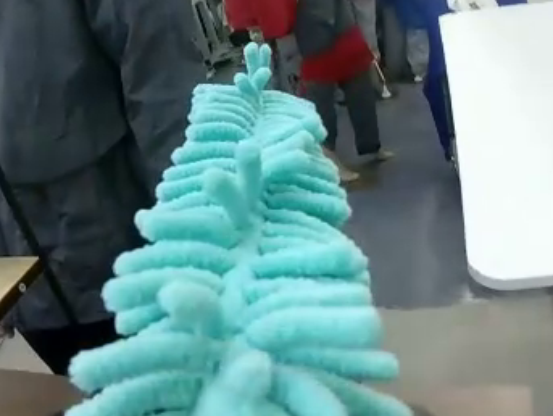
Depth of the point at (411,387) from the viewer? I need it in m.
0.47 m
I need to know: is the point at (321,68) over 4 m from the camera?
No
How much depth separates the point at (86,213) from the point at (394,107)? I need it in m.
2.46 m
